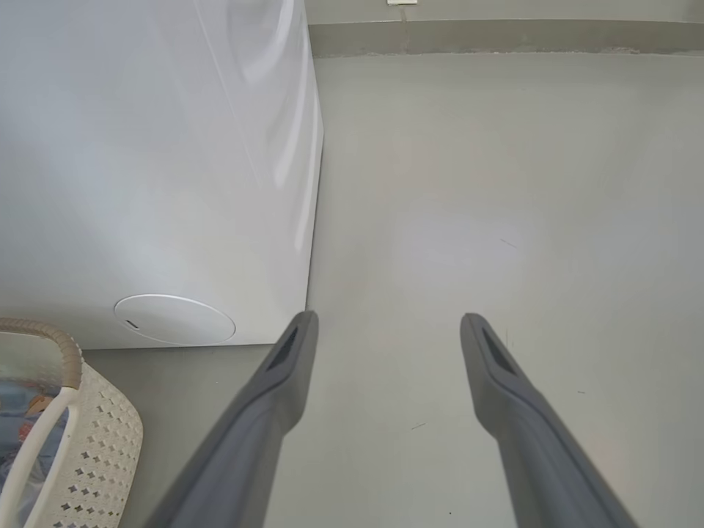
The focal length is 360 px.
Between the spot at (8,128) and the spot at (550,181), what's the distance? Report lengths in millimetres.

About 604 millimetres.

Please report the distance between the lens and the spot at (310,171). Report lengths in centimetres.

About 48.7 centimetres.

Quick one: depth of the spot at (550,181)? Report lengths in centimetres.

About 54.3 centimetres.

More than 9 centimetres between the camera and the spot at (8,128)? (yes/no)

Yes.

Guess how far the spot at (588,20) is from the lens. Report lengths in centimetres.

About 77.1 centimetres.

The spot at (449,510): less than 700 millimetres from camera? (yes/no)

Yes.

